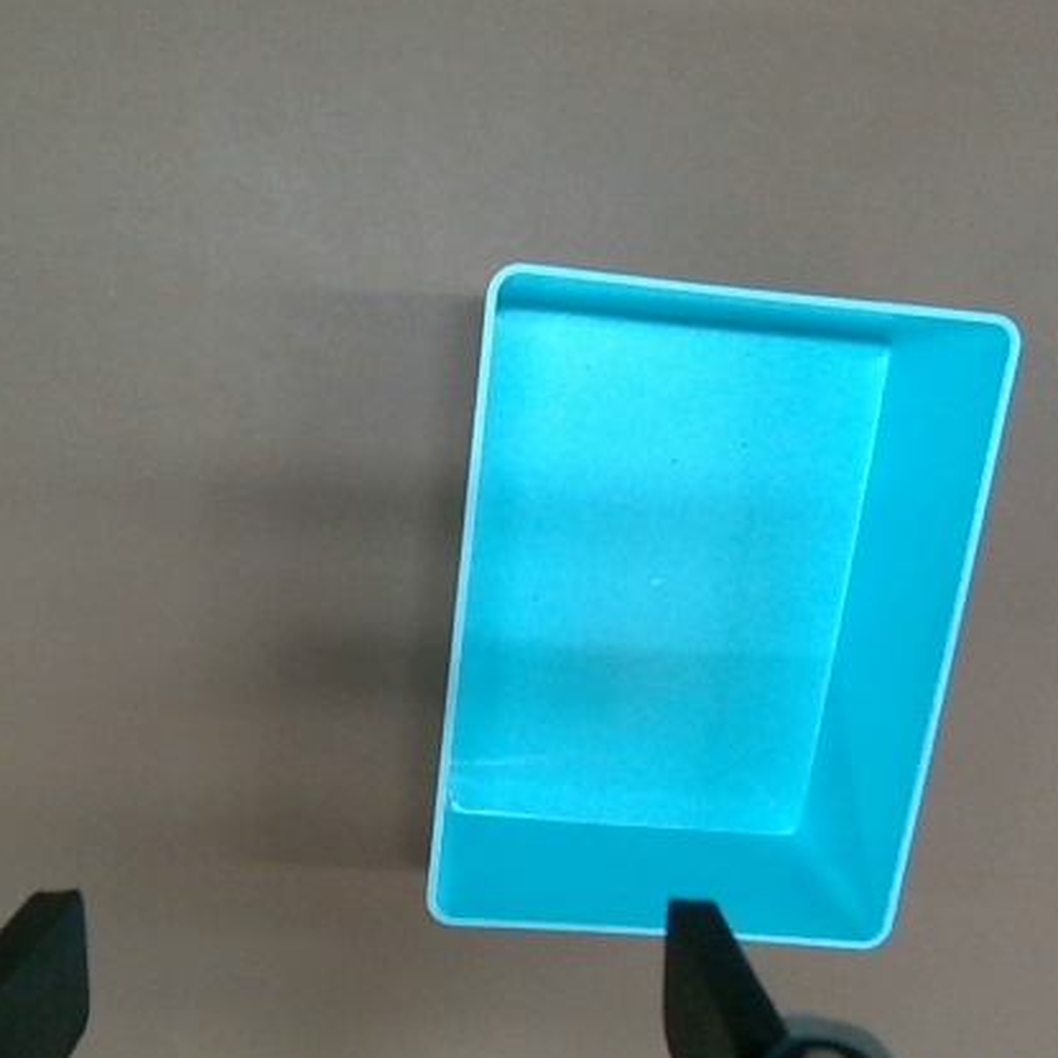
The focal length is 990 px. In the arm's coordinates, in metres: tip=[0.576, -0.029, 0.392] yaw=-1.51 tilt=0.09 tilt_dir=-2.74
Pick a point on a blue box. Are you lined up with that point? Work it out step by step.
Blue box: pixel (901, 638)
Going straight down, the gripper lands at: (402, 534)
Error right in the picture ≈ 0.255 m
Error up in the picture ≈ -0.050 m
Picture right, in the arm's axes = (cos(yaw), sin(yaw)) = (cos(-1.51), sin(-1.51)) = (0.061, -0.998)
Picture up, in the arm's axes = (-sin(yaw), cos(yaw)) = (0.998, 0.061)
Move = error right · picture right + error up · picture up = 0.255 · (0.061, -0.998) + (-0.050) · (0.998, 0.061) = (-0.034, -0.258) m
Target = tip + move = (0.576, -0.029) + (-0.034, -0.258) = (0.542, -0.287) m
Length of the move = √((-0.034)² + (-0.258)²) = 0.260 m
Lined up (within 0.02 m)? 0.260 ≥ 0.02, so no
